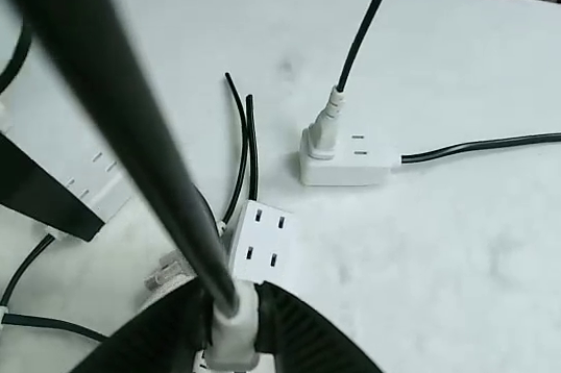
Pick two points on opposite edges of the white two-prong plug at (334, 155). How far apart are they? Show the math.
Actual span ≈ 4.3 cm
Edge pixels: (303, 183), (359, 133)
Span in pixels = √((359 − 303)² + (183 − 133)²) = 75 px
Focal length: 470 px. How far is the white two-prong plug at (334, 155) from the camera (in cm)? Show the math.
Depth = focal length × actual span / span in pixels = 470 × 4.3 / 75 = 26.9 cm
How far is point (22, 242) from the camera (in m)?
0.266
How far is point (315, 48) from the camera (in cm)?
34.1
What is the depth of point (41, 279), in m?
0.251
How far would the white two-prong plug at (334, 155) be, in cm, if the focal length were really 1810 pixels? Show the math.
Depth = focal length × actual span / span in pixels = 1810 × 4.3 / 75 = 103.8 cm
